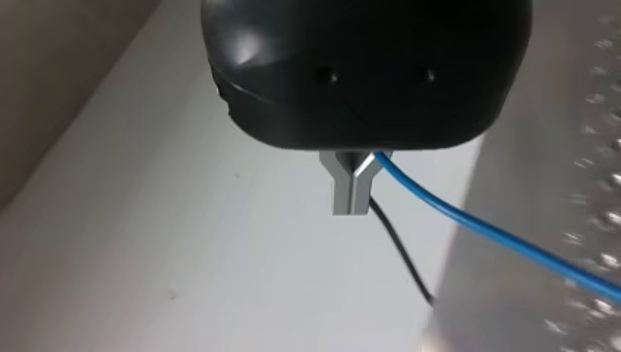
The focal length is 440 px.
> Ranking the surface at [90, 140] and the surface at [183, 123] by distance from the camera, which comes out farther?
The surface at [90, 140].
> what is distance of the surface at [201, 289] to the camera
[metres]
1.16 m.
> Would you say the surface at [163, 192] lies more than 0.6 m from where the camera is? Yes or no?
Yes.
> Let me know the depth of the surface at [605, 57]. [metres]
0.23 m.
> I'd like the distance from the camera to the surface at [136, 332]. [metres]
1.18 m.
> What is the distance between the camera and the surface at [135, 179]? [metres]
1.60 m.
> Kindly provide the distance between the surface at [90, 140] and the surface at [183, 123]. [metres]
0.55 m.
